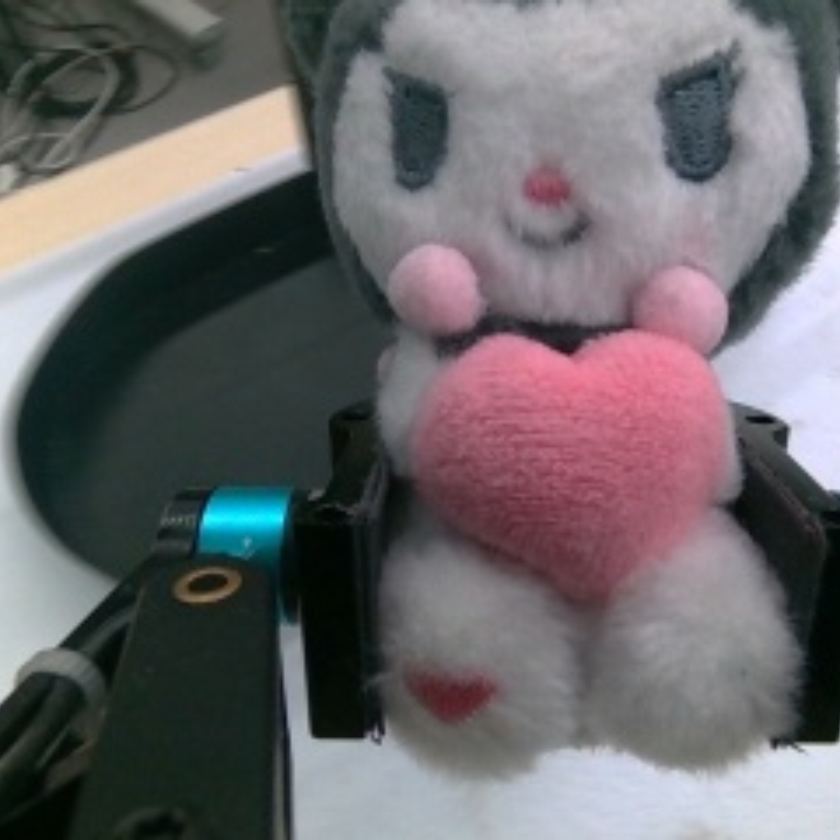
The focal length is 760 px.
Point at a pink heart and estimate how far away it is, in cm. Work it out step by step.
Position in the image: (572, 453)
Edges: (452, 366), (698, 513)
Apparent size = sqrt((698 - 452)^2 + (513 - 366)^2) = 287 px
Actual size: about 2.3 cm
Depth = focal length * actual size / apparent size = 760 * 2.3 / 287 = 6.1 cm
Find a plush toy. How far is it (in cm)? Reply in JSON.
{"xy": [575, 148], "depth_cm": 6.2}
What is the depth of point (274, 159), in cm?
38.0
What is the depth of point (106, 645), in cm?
6.9
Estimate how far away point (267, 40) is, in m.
1.489
